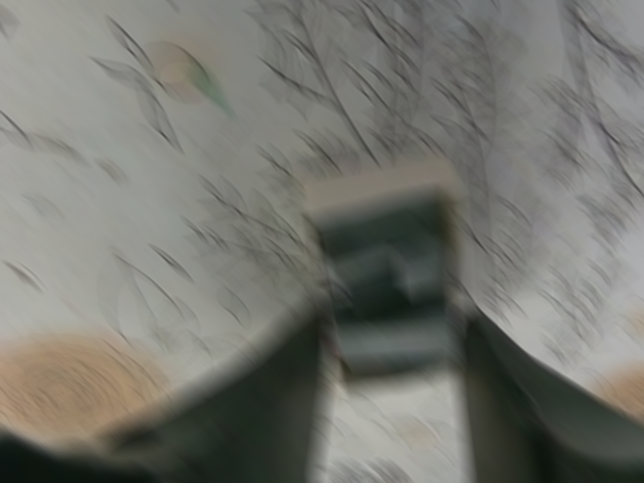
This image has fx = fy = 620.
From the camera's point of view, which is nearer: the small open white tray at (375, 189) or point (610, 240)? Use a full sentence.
The nearer to the camera, of the small open white tray at (375, 189) and point (610, 240), is the small open white tray at (375, 189).

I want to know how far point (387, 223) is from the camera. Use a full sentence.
From the look of it, point (387, 223) is 12.3 cm from the camera.

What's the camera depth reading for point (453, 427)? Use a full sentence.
Seen from the camera, point (453, 427) lies at a depth of 19.2 cm.

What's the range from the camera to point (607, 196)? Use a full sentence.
The picture puts point (607, 196) at a depth of 13.9 cm.

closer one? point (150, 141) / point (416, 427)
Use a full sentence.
The nearer to the camera, of point (150, 141) and point (416, 427), is point (150, 141).

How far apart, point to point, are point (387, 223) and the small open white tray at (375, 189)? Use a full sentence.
The distance from point (387, 223) to the small open white tray at (375, 189) is 0.8 cm.

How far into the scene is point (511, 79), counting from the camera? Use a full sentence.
The z-distance from the camera to point (511, 79) is 11.6 cm.

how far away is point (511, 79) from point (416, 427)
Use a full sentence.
Taking depth into account, point (416, 427) and point (511, 79) are 11.4 cm apart.

